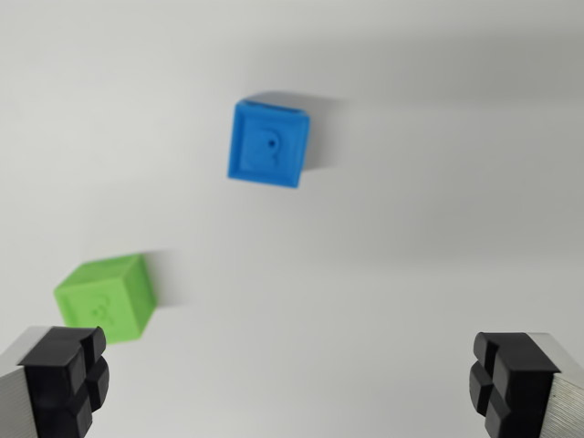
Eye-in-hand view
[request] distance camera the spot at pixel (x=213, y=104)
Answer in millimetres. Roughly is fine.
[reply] 374 mm
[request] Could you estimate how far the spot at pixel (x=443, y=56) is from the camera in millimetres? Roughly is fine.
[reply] 370 mm
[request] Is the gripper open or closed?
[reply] Wide open
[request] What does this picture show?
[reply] Two colored blocks rest apart on a plain pale surface, with dark gripper fingers at the bottom corners.
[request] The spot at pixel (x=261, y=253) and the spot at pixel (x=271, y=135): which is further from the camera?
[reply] the spot at pixel (x=261, y=253)
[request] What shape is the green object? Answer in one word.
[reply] Cube
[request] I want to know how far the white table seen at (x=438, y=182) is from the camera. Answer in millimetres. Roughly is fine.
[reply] 400 mm
